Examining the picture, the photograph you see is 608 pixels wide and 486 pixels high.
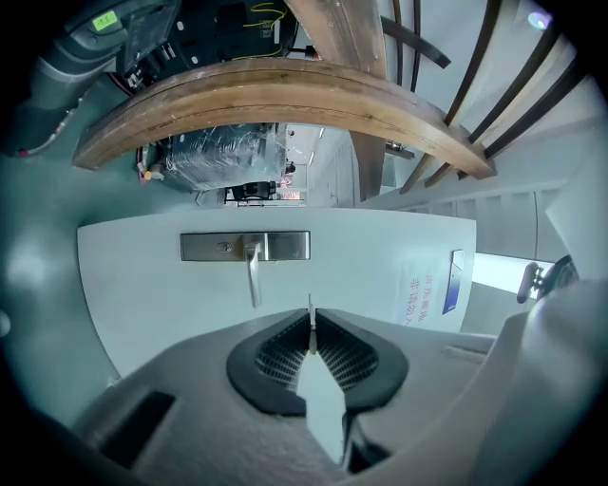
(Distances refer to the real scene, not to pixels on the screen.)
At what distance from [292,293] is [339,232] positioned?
7.84 inches

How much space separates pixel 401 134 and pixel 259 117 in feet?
1.527

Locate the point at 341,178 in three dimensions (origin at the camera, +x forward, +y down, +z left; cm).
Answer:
(268.7, -125.3, -69.9)

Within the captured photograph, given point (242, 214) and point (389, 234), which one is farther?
point (389, 234)

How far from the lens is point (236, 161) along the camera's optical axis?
80.6 cm

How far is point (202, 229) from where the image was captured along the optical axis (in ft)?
1.003

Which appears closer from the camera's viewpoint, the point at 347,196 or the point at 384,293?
the point at 384,293

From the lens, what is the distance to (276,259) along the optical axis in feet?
1.104

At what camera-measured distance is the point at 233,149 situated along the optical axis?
0.733m

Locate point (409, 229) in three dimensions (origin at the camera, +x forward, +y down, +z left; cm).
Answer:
(39.5, -3.9, -32.6)

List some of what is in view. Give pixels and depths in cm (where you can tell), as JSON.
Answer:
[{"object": "key", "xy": [313, 324]}, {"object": "plate", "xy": [246, 248], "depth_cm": 31.9}]

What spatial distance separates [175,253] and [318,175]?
3.781 metres

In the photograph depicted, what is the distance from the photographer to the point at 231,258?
12.52 inches

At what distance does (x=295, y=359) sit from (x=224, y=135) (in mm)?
1048

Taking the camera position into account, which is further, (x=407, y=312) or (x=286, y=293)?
(x=407, y=312)

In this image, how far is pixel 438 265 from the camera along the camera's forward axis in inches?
16.59

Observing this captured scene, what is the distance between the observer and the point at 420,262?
40.7 cm

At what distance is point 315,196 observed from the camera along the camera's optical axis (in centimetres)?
391.3
